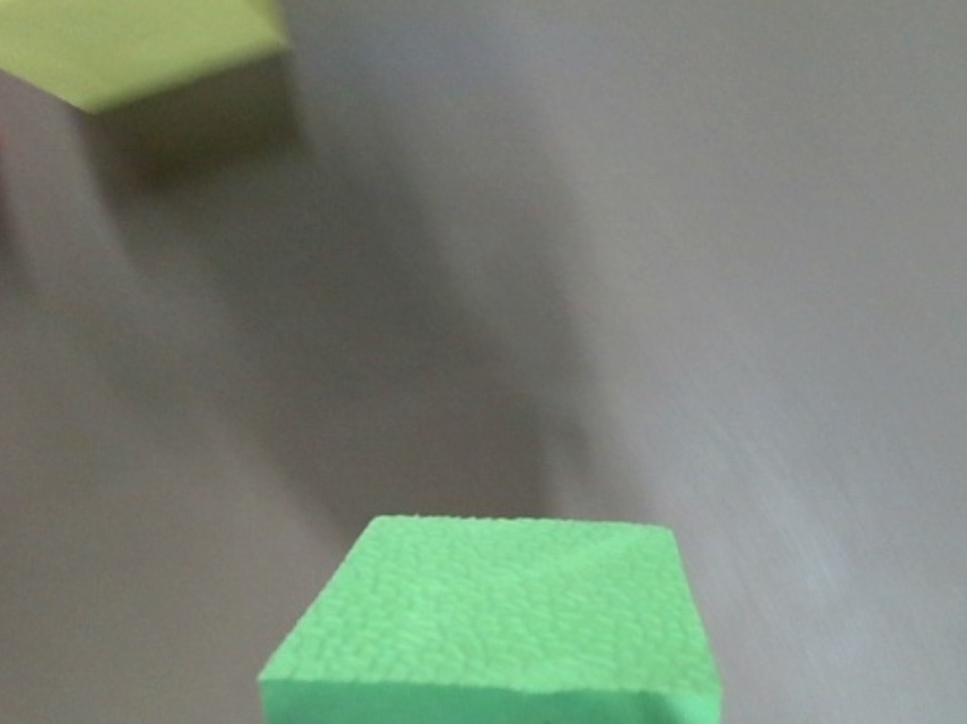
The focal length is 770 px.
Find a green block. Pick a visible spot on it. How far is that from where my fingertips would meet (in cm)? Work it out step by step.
Where the fingertips would meet: at (517, 709), depth ≈ 16.4 cm
Green block: at (494, 699), depth ≈ 9.7 cm
Forward = object depth - fingertip depth = 9.7 - 16.4 = -6.7 cm
Right of the fingertips ≈ 0.2 cm
Down from the fingertips ≈ -2.6 cm
Straight-line distance = sqrt(forward^2 + right^2 + down^2) = sqrt((-6.7)^2 + 0.2^2 + (-2.6)^2) = 7.2 cm
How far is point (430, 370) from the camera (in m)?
0.23
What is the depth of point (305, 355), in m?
0.23
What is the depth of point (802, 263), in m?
0.22
